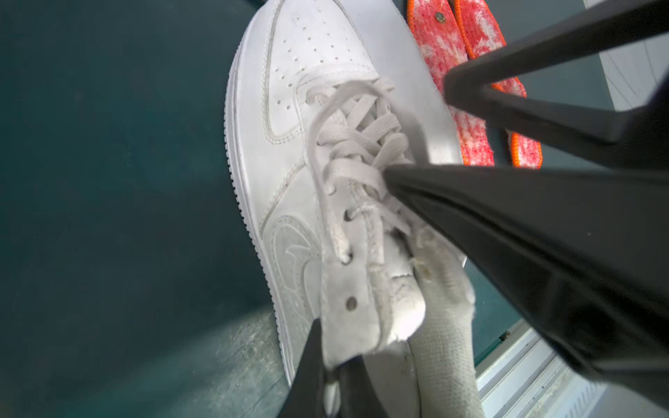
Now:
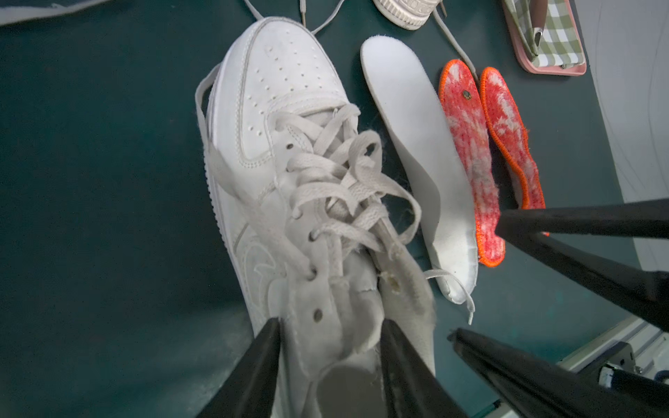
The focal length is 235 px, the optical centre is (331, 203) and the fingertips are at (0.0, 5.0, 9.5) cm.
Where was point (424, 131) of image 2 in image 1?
[398, 63]
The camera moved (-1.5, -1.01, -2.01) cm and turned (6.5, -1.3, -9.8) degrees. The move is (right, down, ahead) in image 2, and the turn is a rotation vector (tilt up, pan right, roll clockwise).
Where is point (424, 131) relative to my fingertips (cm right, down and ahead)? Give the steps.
In image 1: (398, 63)
Lens distortion: small, but non-square pixels can throw off triangulation
Depth ≈ 22.2 cm
Right of the camera ≈ 8.8 cm
Down from the camera ≈ -6.4 cm
From the fingertips = (right, down, depth) − fingertips = (8.8, -6.4, 22.2) − (0.0, 5.0, 9.5) = (8.8, -11.4, 12.7) cm
Is that point where the fingertips would close? no
